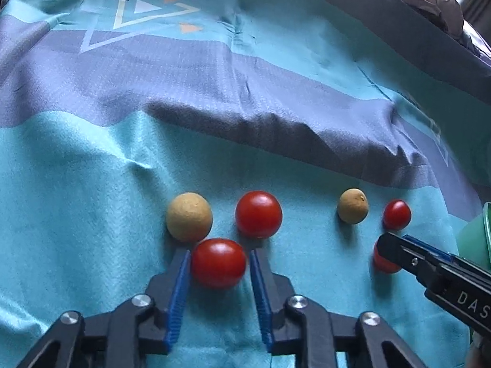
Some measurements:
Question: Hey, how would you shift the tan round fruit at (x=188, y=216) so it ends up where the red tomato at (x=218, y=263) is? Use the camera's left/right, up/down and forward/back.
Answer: 1.5 centimeters to the right / 2.2 centimeters down / 0.8 centimeters back

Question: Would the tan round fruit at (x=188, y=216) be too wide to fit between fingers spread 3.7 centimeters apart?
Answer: No

